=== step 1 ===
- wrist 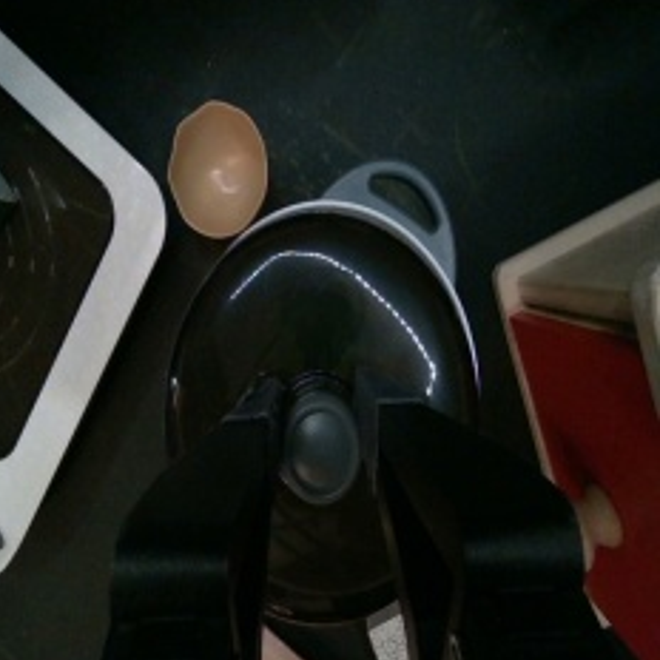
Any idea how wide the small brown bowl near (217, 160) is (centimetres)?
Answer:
4.3
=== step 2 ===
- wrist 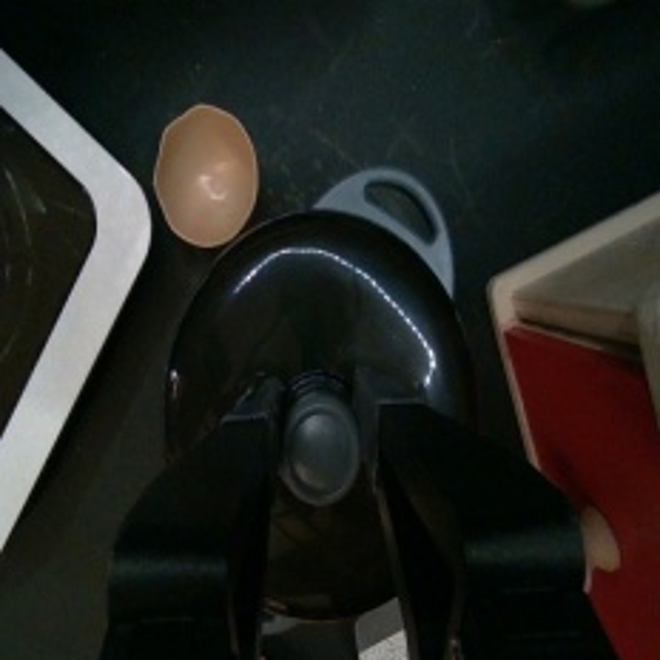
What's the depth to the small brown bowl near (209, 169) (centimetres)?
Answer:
19.8
